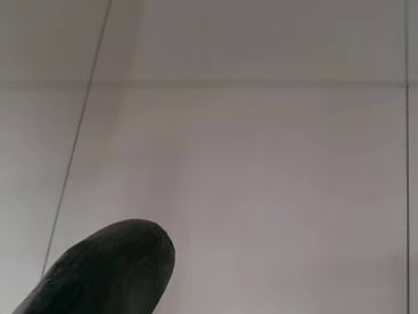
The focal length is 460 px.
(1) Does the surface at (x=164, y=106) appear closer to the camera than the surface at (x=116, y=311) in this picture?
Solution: nope
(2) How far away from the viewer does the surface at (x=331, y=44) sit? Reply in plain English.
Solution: The depth of the surface at (x=331, y=44) is 855 millimeters.
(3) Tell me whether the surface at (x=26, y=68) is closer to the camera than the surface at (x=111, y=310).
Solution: nope
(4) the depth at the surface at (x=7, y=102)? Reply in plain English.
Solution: The surface at (x=7, y=102) is at a depth of 959 millimeters.
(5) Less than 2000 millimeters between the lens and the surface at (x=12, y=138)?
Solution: yep
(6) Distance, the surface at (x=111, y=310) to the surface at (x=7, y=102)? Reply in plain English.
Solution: Between the surface at (x=111, y=310) and the surface at (x=7, y=102), the distance is 970 millimeters.
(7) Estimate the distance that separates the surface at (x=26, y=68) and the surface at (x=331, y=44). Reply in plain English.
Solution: The direct distance between the surface at (x=26, y=68) and the surface at (x=331, y=44) works out to 602 millimeters.
